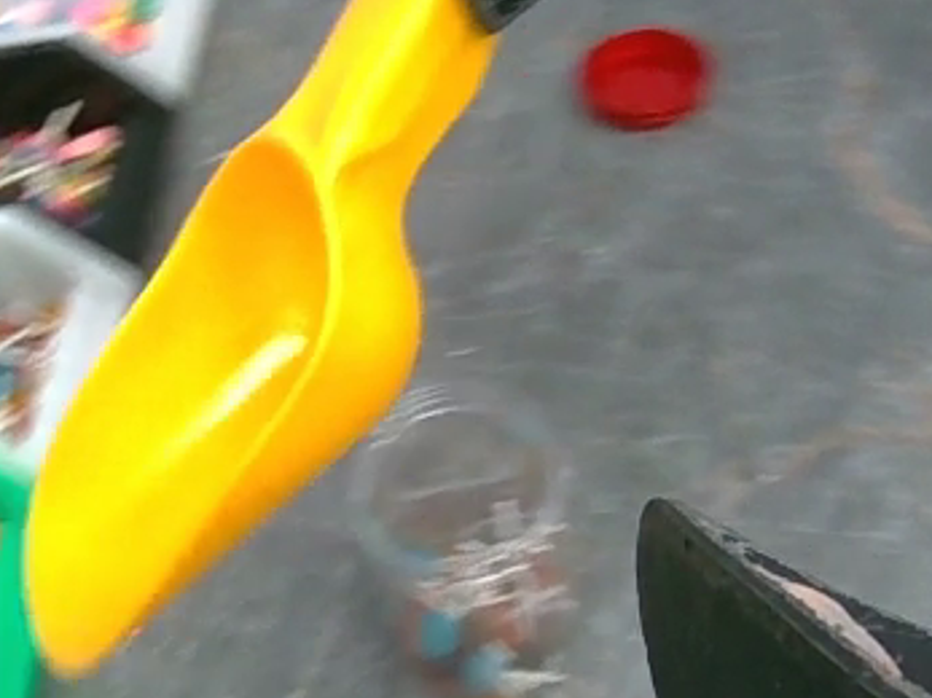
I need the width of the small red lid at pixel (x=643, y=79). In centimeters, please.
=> 6.7
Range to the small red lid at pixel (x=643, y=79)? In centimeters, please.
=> 58.0
